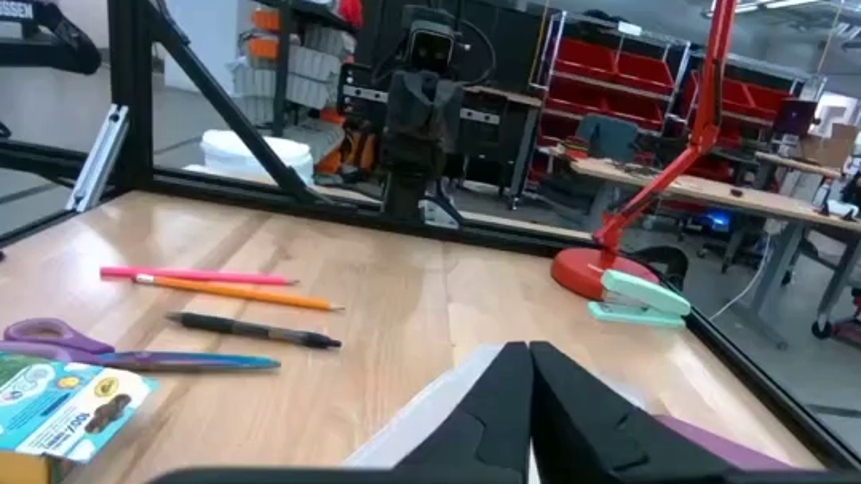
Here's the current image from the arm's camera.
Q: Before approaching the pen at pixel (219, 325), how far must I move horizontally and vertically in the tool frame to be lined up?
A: 21.8 centimeters to the left and 13.0 centimeters down.
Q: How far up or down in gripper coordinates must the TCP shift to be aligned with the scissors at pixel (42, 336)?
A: 11.3 centimeters down.
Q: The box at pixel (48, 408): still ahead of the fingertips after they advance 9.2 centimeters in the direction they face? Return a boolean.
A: True
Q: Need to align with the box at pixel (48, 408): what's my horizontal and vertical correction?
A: 23.6 centimeters to the left and 10.6 centimeters down.
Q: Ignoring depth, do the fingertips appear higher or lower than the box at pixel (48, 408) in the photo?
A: Higher.
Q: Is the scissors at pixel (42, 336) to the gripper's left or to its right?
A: Left.
